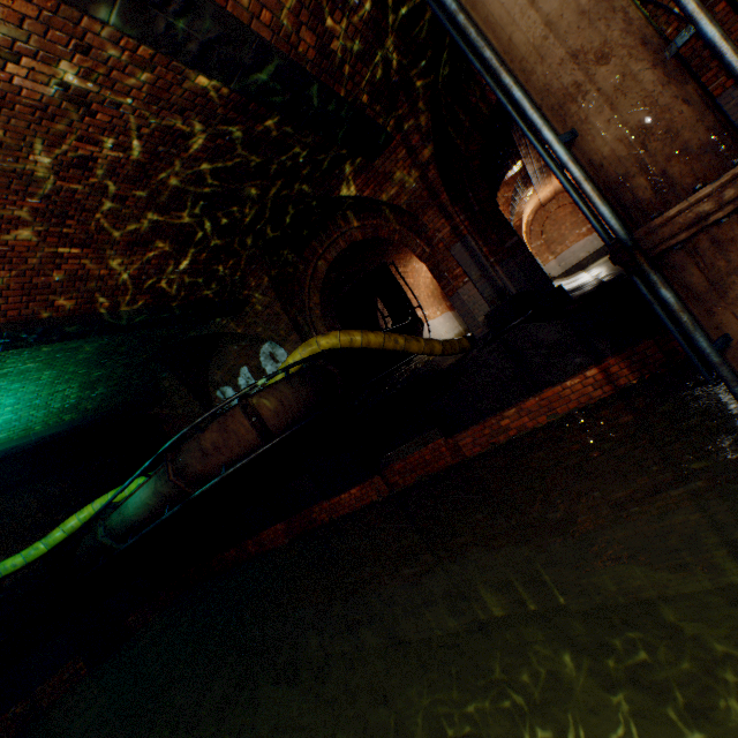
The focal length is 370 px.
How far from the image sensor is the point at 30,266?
501 centimetres

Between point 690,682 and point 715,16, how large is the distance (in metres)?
9.19

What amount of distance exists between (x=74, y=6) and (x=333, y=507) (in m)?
8.05

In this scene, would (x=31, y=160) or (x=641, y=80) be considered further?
(x=31, y=160)

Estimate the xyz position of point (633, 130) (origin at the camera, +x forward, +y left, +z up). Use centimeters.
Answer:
(292, -210, 189)

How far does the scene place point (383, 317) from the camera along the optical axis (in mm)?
13664

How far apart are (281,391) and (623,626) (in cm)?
673

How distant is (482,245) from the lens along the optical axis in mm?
7461

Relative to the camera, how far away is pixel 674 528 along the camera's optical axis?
5.22 metres

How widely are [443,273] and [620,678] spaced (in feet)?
24.2

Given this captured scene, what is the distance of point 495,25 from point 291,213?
5.33m

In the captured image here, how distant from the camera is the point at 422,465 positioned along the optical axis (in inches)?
279

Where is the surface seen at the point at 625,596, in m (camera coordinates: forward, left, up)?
(5.75, -4.00, -3.55)

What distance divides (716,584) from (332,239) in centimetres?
923

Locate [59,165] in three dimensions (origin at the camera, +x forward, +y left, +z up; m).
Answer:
(4.19, 3.51, 2.31)

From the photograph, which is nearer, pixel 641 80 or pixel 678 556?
pixel 641 80

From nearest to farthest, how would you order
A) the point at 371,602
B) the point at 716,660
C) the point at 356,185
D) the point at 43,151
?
the point at 43,151
the point at 716,660
the point at 356,185
the point at 371,602

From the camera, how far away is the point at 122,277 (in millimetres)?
6203

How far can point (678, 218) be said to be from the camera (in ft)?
9.29

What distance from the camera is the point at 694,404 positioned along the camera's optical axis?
188 inches

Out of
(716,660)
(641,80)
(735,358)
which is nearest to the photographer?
(641,80)

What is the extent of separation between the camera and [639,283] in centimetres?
393

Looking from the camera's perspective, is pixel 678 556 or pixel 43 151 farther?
pixel 678 556
